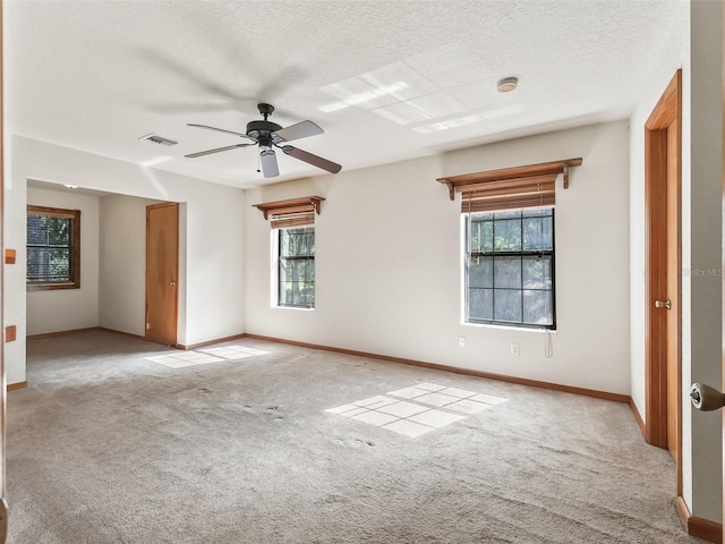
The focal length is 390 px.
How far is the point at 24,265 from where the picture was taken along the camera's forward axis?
13.2 feet

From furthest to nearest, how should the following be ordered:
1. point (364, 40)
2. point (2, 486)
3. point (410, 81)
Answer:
point (410, 81), point (364, 40), point (2, 486)

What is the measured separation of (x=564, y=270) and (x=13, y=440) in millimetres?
4746

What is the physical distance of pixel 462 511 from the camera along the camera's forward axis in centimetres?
195

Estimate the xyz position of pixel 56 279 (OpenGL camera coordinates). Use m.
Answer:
(-5.51, -0.13, -6.97)

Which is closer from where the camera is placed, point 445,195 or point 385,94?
point 385,94

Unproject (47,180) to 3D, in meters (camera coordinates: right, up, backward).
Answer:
(-3.46, 1.00, -4.25)

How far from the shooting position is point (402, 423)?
3.05 metres

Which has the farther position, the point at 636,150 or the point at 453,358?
the point at 453,358

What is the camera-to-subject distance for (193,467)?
7.81 feet

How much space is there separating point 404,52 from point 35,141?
13.3 feet

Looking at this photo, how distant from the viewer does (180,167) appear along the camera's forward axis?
5238 millimetres

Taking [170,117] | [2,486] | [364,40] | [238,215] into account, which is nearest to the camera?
[2,486]

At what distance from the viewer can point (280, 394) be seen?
12.1 feet

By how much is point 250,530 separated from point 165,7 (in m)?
2.65

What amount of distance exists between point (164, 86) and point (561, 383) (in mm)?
4325

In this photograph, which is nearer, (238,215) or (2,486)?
(2,486)

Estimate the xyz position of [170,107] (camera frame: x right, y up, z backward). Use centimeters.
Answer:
(-161, 138, -324)

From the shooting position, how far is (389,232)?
496cm

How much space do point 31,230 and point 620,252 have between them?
28.4 ft

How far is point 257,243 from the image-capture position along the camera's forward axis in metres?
6.47

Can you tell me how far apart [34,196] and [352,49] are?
6.89 metres

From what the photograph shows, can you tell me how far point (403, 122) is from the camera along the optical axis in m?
3.62
